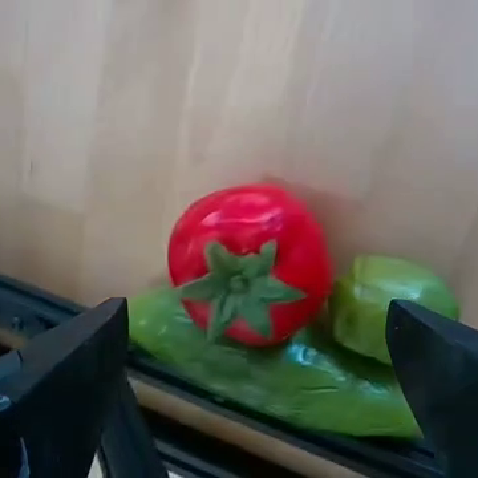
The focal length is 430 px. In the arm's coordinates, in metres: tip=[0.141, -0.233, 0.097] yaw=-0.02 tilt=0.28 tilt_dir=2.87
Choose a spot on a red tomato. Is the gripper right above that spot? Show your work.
Red tomato: pixel (248, 263)
Going straight down, the gripper lands at: (274, 250)
Offset right in the picture ≈ -0.010 m
Offset up in the picture ≈ -0.005 m
Picture right, in the arm's axes = (cos(yaw), sin(yaw)) = (cos(-0.02), sin(-0.02)) = (1.000, -0.020)
Picture up, in the arm's axes = (-sin(yaw), cos(yaw)) = (0.020, 1.000)
Move = offset right × picture right + offset up × picture up = -0.010 × (1.000, -0.020) + (-0.005) × (0.020, 1.000) = (-0.010, -0.005) m
Goal = tip + move = (0.141, -0.233) + (-0.010, -0.005) = (0.131, -0.238) m
Length of the move = √((-0.010)² + (-0.005)²) = 0.011 m
Lined up (within 0.02 m)? 0.011 < 0.02, so yes
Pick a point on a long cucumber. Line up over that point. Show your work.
Long cucumber: pixel (274, 375)
Going straight down, the gripper lands at: (274, 250)
Offset right in the picture ≈ 0.001 m
Offset up in the picture ≈ -0.062 m
Picture right, in the arm's axes = (cos(yaw), sin(yaw)) = (cos(-0.02), sin(-0.02)) = (1.000, -0.020)
Picture up, in the arm's axes = (-sin(yaw), cos(yaw)) = (0.020, 1.000)
Move = offset right × picture right + offset up × picture up = 0.001 × (1.000, -0.020) + (-0.062) × (0.020, 1.000) = (0.000, -0.062) m
Goal = tip + move = (0.141, -0.233) + (0.000, -0.062) = (0.141, -0.295) m
Length of the move = √(0.000² + (-0.062)²) = 0.062 m
Lined up before the move (within 0.02 m)? 0.062 ≥ 0.02, so no
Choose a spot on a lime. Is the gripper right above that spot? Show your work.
Lime: pixel (368, 295)
Going straight down, the gripper lands at: (274, 250)
Offset right in the picture ≈ 0.037 m
Offset up in the picture ≈ -0.020 m
Picture right, in the arm's axes = (cos(yaw), sin(yaw)) = (cos(-0.02), sin(-0.02)) = (1.000, -0.020)
Picture up, in the arm's axes = (-sin(yaw), cos(yaw)) = (0.020, 1.000)
Move = offset right × picture right + offset up × picture up = 0.037 × (1.000, -0.020) + (-0.020) × (0.020, 1.000) = (0.037, -0.021) m
Goal = tip + move = (0.141, -0.233) + (0.037, -0.021) = (0.178, -0.254) m
Length of the move = √(0.037² + (-0.021)²) = 0.043 m
Lined up (within 0.02 m)? 0.043 ≥ 0.02, so no
